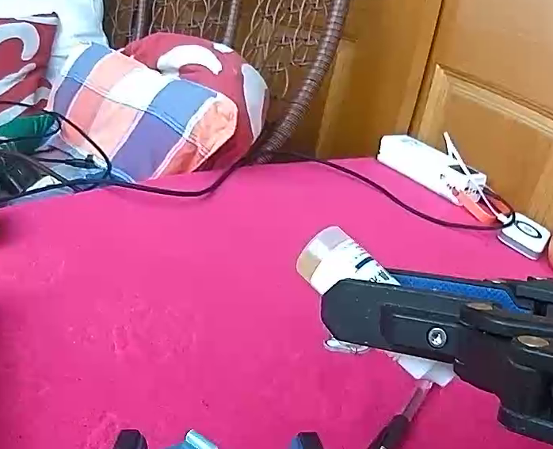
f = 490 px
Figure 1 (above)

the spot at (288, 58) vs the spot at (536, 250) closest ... The spot at (536, 250)
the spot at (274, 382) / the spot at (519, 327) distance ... 0.195 m
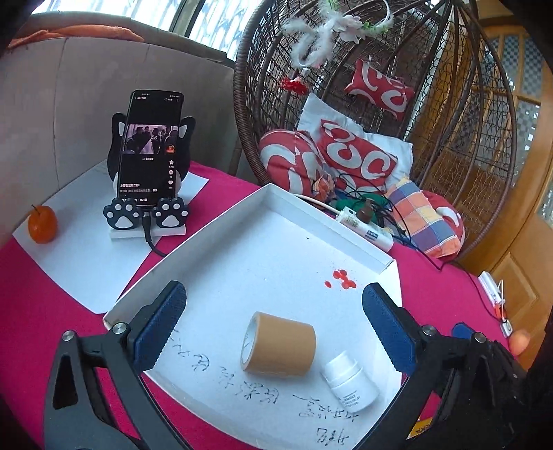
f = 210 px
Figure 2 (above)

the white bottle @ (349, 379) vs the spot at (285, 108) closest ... The white bottle @ (349, 379)
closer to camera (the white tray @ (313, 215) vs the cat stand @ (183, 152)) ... The cat stand
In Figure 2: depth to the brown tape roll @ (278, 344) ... 0.137 m
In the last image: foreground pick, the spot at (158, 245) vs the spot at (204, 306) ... The spot at (204, 306)
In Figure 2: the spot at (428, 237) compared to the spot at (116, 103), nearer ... The spot at (116, 103)
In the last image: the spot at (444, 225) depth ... 0.481 m
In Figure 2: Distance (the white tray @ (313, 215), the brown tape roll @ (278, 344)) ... 0.232 m
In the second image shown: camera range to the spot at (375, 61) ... 0.665 m
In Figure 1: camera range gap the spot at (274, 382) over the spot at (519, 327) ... 0.173 m
